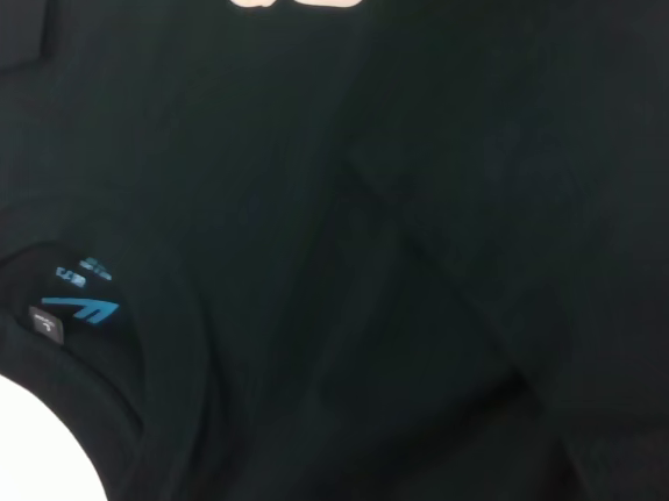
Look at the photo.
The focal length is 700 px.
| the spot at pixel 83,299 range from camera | 29.9 centimeters. |
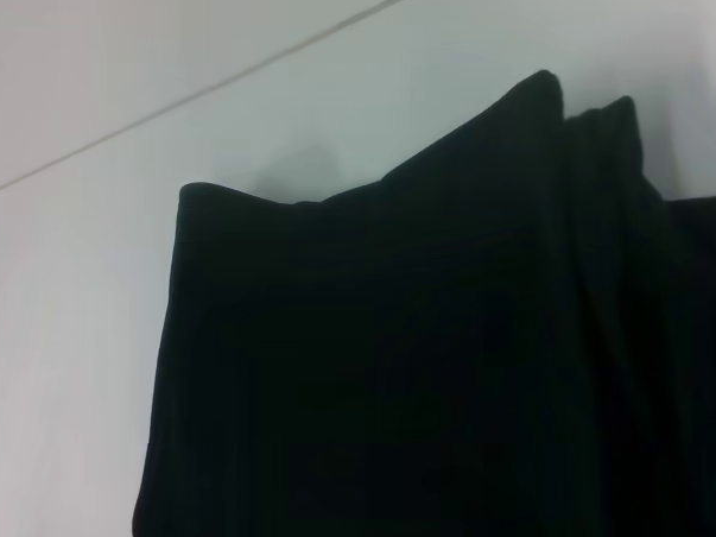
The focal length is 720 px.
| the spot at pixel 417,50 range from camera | 35.3 centimeters. |
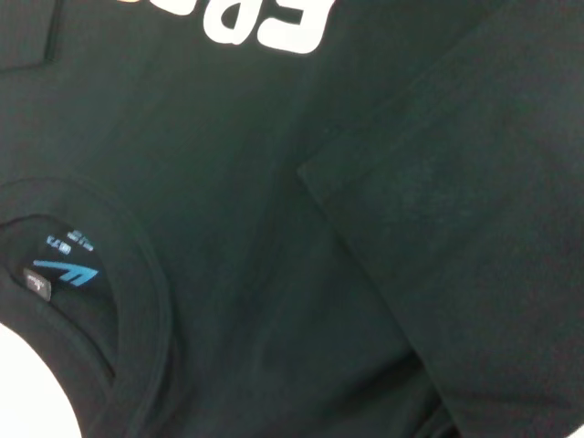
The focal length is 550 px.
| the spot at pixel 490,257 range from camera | 21.3 centimeters. |
